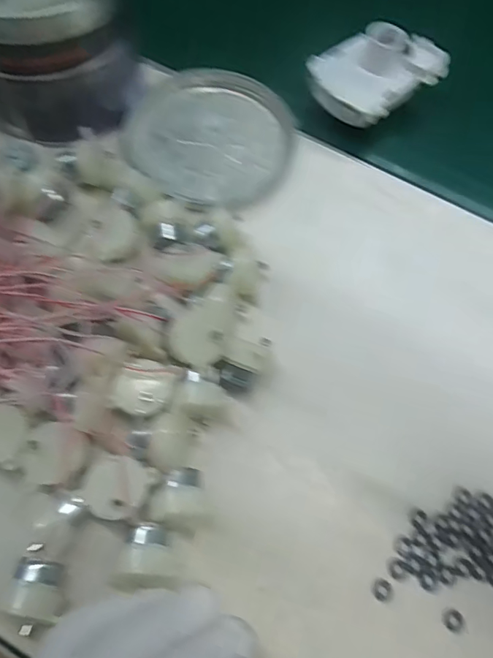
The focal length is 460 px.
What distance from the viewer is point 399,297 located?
0.34 meters

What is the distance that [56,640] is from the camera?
20.7cm

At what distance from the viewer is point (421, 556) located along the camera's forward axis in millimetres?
265

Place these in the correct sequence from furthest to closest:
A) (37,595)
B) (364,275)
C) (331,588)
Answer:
(364,275), (331,588), (37,595)

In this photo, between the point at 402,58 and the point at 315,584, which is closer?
the point at 315,584

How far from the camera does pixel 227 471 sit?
27.4 centimetres

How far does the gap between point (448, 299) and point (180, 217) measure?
203mm

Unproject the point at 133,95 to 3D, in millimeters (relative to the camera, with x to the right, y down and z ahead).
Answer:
(-89, -183, 363)

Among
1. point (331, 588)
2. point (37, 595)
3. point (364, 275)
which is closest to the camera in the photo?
point (37, 595)

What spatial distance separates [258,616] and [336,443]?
0.11 m

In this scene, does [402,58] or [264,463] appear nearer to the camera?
[264,463]

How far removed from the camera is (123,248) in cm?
30.9

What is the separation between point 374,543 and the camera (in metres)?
0.27

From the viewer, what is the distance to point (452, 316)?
33.8 cm

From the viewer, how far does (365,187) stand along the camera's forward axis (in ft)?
1.18

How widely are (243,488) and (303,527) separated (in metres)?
0.04

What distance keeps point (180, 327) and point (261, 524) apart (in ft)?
0.41

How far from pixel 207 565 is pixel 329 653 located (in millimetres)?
77

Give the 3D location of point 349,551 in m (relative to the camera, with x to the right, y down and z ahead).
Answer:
(0.059, 0.127, 0.266)

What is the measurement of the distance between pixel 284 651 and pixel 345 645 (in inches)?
1.29

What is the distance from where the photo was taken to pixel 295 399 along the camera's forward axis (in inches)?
12.16

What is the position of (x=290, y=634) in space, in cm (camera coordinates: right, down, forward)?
(2.3, 16.3, 25.0)
